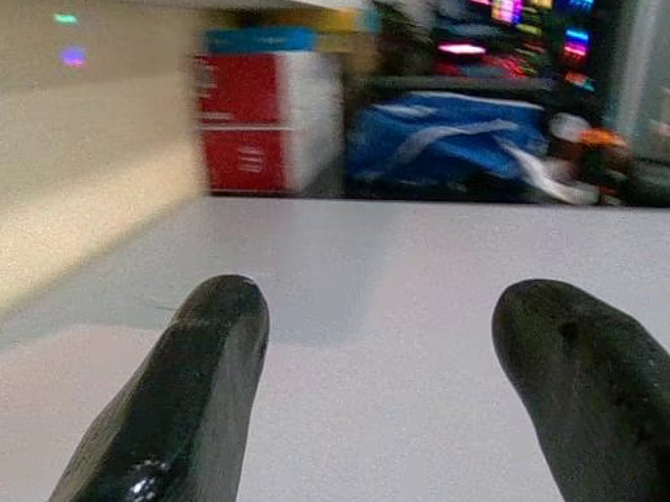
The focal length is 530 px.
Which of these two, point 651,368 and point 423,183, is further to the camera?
point 423,183

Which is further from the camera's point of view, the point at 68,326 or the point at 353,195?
the point at 353,195

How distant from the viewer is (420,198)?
2.772 feet

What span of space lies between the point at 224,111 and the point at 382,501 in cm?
66.4

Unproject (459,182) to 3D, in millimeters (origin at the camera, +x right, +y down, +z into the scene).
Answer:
(191, -104, 810)

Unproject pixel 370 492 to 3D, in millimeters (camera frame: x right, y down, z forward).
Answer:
(18, 119, 260)

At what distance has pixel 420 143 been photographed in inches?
31.21

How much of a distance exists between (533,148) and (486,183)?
90 mm

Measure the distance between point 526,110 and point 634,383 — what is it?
817 mm

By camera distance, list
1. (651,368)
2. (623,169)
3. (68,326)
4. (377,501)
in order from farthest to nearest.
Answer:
(623,169)
(68,326)
(377,501)
(651,368)

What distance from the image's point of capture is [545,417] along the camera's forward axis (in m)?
0.085

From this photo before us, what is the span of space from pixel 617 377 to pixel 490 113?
790 mm

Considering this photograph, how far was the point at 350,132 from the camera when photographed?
40.75 inches

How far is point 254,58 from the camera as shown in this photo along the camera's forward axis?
0.772m

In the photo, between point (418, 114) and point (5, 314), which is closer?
point (5, 314)

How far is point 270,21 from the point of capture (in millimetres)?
855

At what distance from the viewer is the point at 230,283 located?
0.317ft

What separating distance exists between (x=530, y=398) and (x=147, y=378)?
0.063 metres

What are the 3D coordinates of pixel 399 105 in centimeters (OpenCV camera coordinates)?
(10.4, -23.1, 85.0)

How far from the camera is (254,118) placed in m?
0.796

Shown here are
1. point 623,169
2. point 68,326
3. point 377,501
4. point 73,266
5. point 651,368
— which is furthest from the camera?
point 623,169

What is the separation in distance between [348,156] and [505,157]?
9.71 inches

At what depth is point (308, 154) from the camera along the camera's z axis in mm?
832
